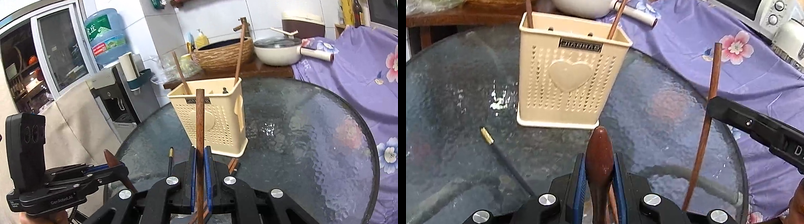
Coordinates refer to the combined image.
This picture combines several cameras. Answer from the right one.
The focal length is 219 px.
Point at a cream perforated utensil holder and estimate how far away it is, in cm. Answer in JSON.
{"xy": [571, 80], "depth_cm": 28.8}
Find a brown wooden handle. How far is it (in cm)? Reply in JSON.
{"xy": [599, 164], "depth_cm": 10.5}
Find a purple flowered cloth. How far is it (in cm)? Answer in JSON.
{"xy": [726, 61], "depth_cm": 78.0}
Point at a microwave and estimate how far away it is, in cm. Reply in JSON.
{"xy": [749, 1], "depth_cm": 77.1}
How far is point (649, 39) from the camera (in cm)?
84.1
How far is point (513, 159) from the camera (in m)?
0.272
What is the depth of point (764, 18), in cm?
70.0
